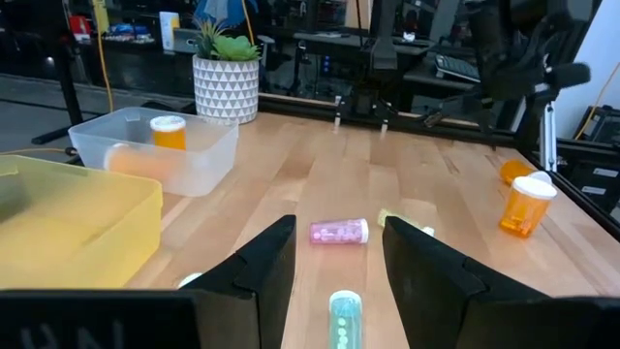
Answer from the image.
The white cap @ (x=528, y=185) right of the gripper? Return a boolean.
True

How far would the fingers have to move in a straight line to touch the purple bottle @ (x=336, y=232)? Use a full sentence.
The straight-line distance between the gripper tips and the purple bottle @ (x=336, y=232) is 23.6 centimetres.

How far is the white cap @ (x=528, y=185) from me, looking through this camera? Use a full sentence.
The z-distance from the camera to the white cap @ (x=528, y=185) is 38.3 centimetres.

